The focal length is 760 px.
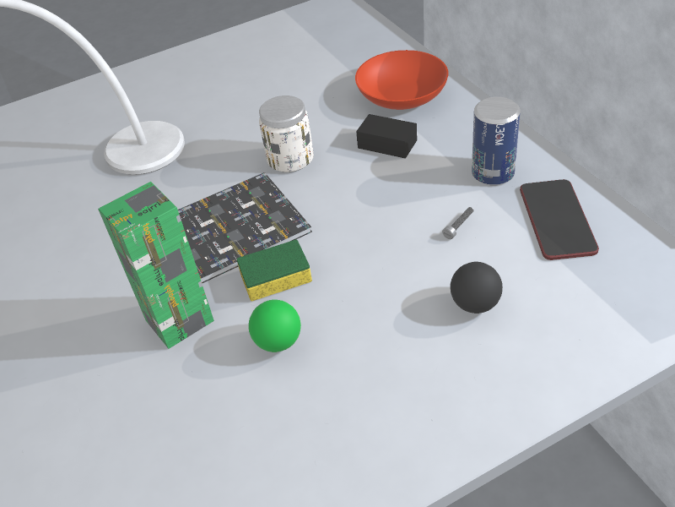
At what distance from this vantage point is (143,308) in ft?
3.279

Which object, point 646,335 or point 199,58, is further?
point 199,58

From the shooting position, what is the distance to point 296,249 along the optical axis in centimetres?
106.1

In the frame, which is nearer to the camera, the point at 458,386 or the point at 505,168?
the point at 458,386

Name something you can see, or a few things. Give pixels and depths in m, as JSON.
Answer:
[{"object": "ball", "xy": [274, 325], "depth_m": 0.934}, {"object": "book", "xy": [240, 225], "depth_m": 1.142}, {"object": "bolt", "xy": [452, 228], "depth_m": 1.083}, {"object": "bowl", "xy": [402, 79], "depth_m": 1.388}]

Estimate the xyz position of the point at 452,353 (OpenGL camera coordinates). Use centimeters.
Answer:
(14.4, -12.5, -95.1)

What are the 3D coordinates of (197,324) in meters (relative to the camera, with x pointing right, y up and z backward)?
(-0.187, -0.094, -1.008)

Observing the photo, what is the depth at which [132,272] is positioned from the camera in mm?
925

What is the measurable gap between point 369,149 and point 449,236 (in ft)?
0.809

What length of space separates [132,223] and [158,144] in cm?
46.2

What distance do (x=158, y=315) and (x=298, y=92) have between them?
0.602m

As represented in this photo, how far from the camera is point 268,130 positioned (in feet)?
3.874

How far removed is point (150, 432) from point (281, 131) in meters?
0.501

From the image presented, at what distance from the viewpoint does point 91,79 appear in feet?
4.928

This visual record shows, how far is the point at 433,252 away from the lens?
3.539 feet

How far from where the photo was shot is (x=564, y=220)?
1.086 m

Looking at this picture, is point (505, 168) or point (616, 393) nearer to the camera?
point (616, 393)

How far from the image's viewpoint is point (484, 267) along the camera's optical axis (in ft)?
3.153
